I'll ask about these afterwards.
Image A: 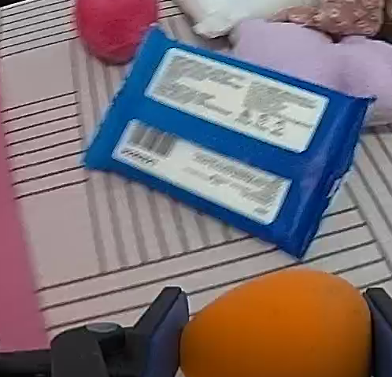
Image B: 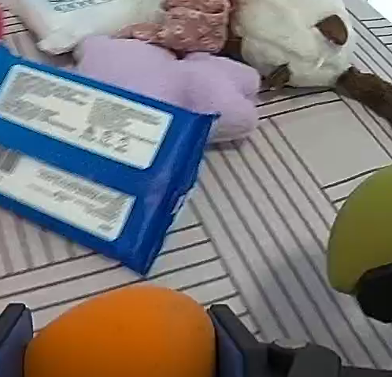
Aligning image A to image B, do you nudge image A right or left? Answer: Left
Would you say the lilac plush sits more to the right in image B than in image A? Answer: No
